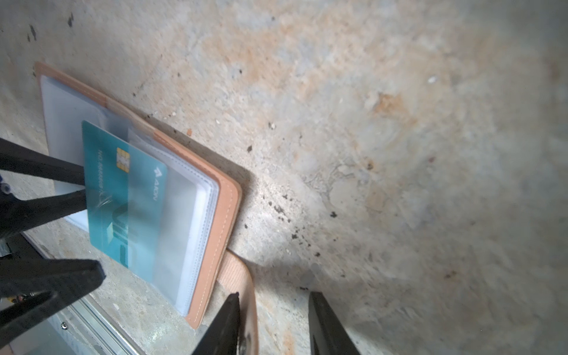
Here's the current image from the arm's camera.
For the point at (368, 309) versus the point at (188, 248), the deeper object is the point at (188, 248).
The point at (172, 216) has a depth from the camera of 11.1 centimeters.
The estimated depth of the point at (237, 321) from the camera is 8.4 centimeters.
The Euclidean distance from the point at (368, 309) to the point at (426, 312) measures 2.1 centimeters.
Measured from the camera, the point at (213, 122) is 9.4 centimeters away.
